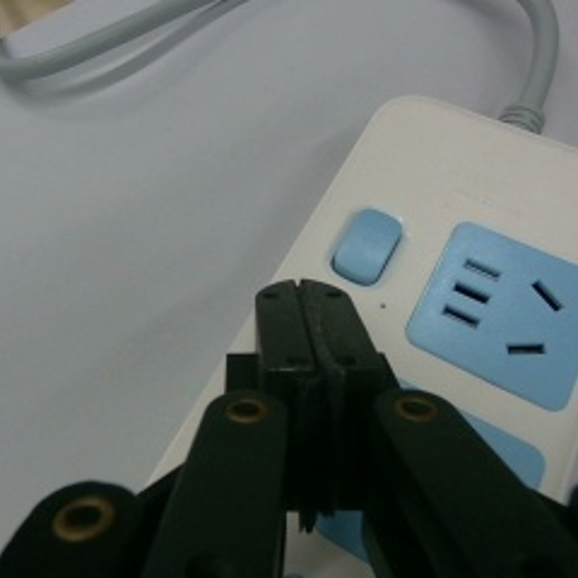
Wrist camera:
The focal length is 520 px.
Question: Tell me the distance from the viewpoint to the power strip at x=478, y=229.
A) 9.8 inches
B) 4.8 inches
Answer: B

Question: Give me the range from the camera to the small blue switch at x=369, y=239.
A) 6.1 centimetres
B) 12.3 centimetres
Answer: B

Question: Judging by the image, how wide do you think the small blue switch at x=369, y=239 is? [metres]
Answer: 0.012 metres

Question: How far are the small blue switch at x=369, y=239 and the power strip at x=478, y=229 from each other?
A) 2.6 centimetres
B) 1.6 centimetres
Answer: A

